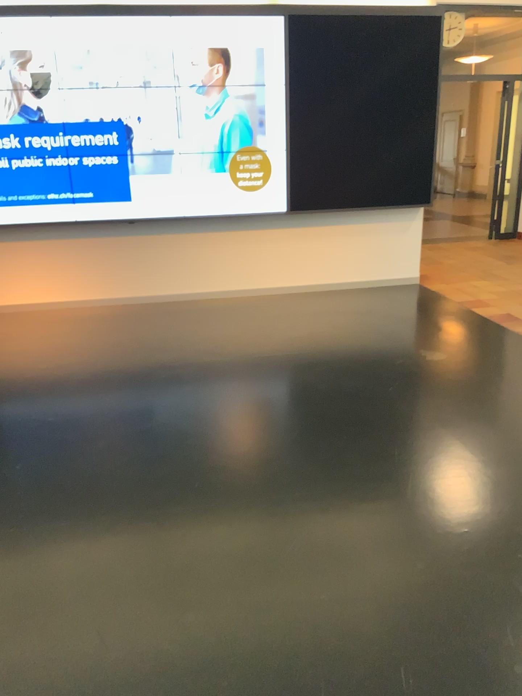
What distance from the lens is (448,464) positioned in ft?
9.46

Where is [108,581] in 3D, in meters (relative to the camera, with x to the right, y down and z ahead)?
(-0.56, 0.89, 2.16)

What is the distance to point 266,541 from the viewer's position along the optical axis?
2355 mm

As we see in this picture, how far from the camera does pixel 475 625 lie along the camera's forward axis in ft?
6.31

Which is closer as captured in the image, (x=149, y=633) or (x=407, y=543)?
(x=149, y=633)

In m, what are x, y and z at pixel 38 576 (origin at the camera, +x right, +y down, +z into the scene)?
(-0.84, 0.89, 2.20)

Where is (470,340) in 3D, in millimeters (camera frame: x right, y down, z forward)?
(1693, -4, 4688)

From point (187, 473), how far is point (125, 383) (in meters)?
1.31

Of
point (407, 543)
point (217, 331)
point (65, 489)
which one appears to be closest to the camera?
point (407, 543)

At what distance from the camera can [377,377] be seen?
13.0ft

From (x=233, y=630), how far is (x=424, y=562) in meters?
0.77

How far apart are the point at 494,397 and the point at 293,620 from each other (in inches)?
88.1

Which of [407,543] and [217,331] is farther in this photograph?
[217,331]

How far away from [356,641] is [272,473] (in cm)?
106

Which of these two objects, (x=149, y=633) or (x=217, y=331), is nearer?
(x=149, y=633)

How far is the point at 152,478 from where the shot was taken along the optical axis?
2.82m

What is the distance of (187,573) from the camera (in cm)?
219

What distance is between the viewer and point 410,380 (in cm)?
392

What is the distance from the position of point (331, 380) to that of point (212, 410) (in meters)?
0.89

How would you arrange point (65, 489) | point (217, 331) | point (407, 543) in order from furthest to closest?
1. point (217, 331)
2. point (65, 489)
3. point (407, 543)

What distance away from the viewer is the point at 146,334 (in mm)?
4973

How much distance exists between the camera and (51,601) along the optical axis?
2076 mm

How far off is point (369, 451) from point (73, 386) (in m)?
2.09
